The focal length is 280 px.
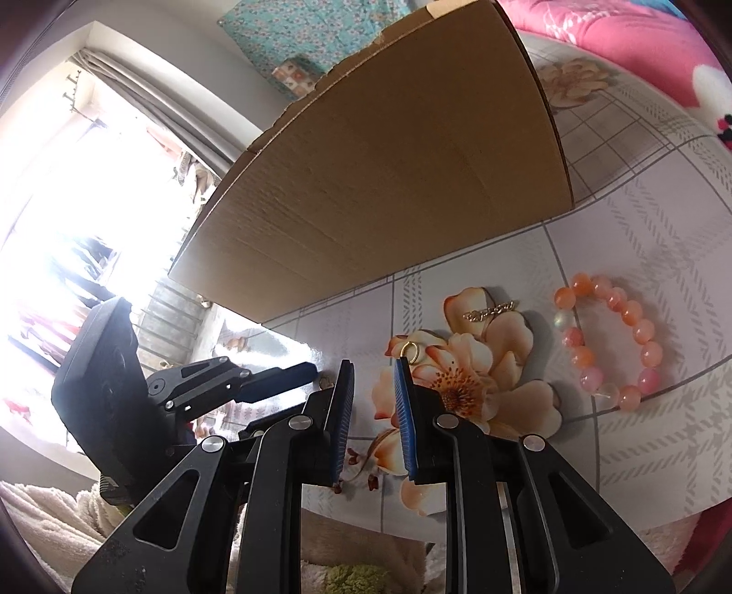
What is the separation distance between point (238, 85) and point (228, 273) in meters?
1.980

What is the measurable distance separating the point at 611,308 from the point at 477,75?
100mm

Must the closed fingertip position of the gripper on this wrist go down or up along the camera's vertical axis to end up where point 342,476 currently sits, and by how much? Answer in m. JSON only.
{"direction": "down", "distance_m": 0.062}

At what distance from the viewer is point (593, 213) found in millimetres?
102

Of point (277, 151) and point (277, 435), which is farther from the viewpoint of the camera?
point (277, 151)

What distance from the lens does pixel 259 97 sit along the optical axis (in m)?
1.445

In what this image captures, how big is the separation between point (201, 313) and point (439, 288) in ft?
8.698

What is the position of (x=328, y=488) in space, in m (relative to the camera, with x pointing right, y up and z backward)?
(-0.027, -0.110, -0.136)

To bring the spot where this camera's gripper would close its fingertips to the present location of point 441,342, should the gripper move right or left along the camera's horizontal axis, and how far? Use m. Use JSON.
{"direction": "right", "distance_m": 0.033}

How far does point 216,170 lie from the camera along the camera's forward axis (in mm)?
1523

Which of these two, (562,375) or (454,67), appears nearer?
(454,67)

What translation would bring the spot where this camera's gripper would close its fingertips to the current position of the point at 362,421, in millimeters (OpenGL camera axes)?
(-8, -30, -16)

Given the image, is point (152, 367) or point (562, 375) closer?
point (562, 375)

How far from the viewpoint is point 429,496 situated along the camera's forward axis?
0.101 metres

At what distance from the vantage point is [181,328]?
81.26 inches

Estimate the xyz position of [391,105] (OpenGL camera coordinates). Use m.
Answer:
(0.006, 0.069, -0.082)

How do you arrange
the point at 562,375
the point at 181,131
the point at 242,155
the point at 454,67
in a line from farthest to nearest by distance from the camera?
the point at 181,131 > the point at 242,155 > the point at 562,375 > the point at 454,67

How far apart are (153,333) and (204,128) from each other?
5.525 ft

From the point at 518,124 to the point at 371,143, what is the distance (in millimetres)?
58

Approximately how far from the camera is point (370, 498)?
117 millimetres

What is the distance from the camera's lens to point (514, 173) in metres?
0.102

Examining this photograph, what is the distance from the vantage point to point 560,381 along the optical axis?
0.090 metres

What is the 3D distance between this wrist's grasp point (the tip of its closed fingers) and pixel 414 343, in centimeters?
3.0

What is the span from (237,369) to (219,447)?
12.9 centimetres

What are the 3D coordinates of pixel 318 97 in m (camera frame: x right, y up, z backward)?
(-0.020, 0.072, -0.079)

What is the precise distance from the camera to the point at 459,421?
7.6cm

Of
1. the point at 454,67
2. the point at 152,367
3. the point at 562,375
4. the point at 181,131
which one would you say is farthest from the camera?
the point at 152,367
